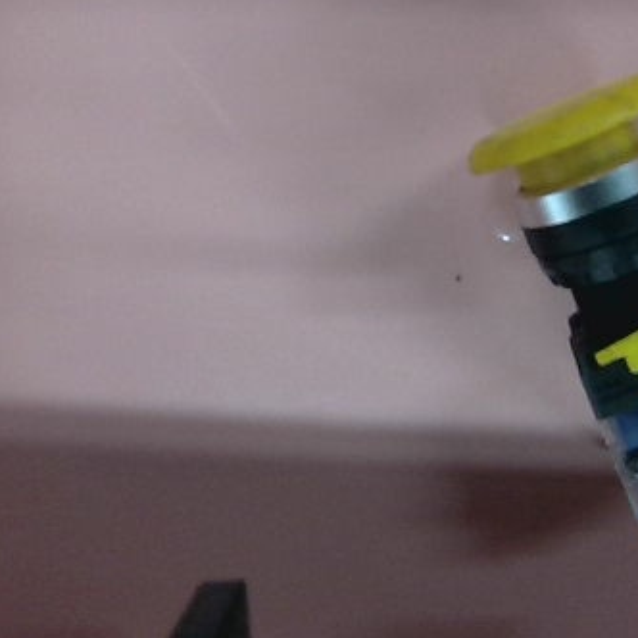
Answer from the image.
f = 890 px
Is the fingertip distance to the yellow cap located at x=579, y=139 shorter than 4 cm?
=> No
